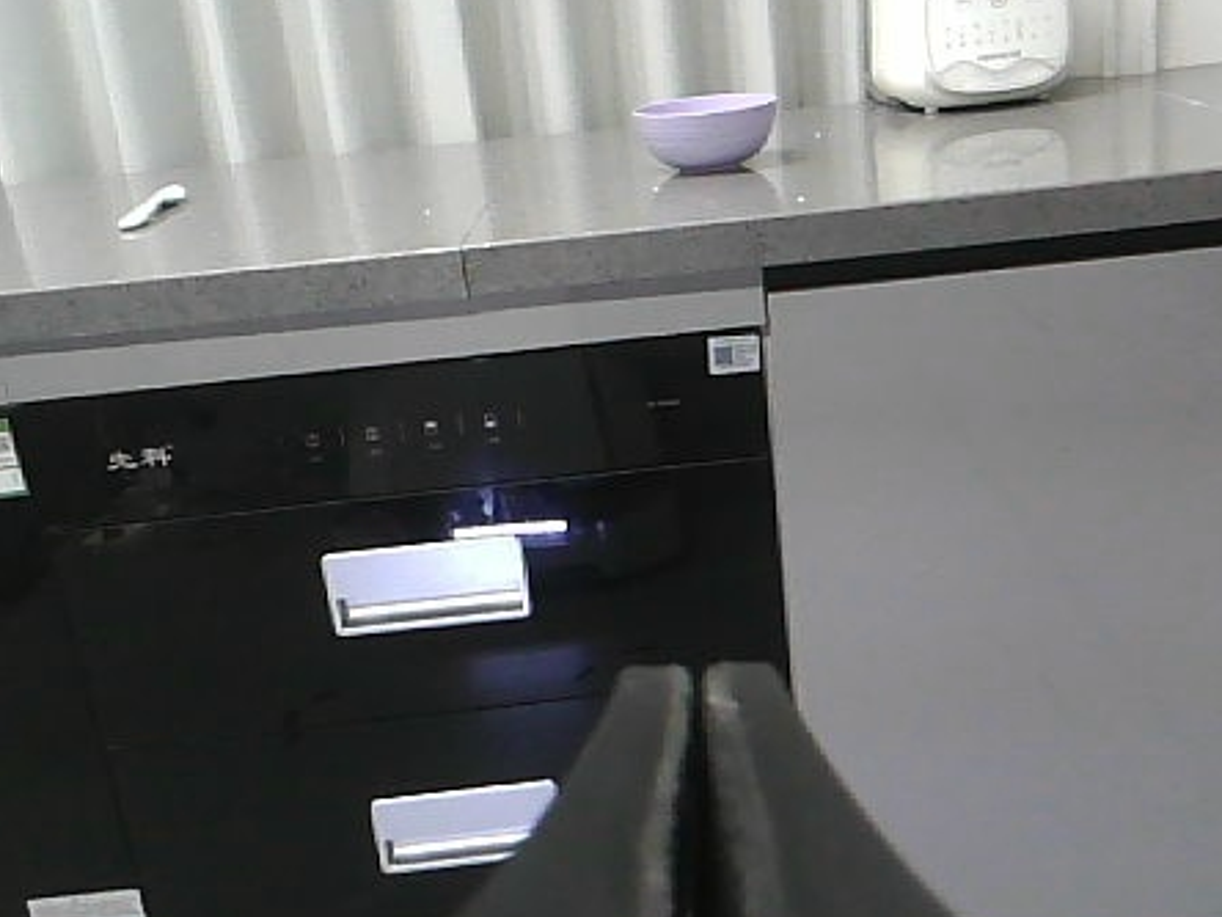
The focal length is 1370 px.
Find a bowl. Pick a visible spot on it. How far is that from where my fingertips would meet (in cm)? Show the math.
Where the fingertips would meet: at (703, 767), depth ≈ 12.0 cm
Bowl: at (705, 136), depth ≈ 121.4 cm
Ahead = object depth − fingertip depth = 121.4 − 12.0 = 109.4 cm
Right of the fingertips ≈ 0.3 cm
Down from the fingertips ≈ -28.7 cm
Distance = √(ahead² + right² + down²) = √(109.4² + 0.3² + (-28.7)²) = 113.1 cm
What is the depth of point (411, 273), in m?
1.042
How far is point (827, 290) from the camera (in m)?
1.073
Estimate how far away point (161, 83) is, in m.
1.647
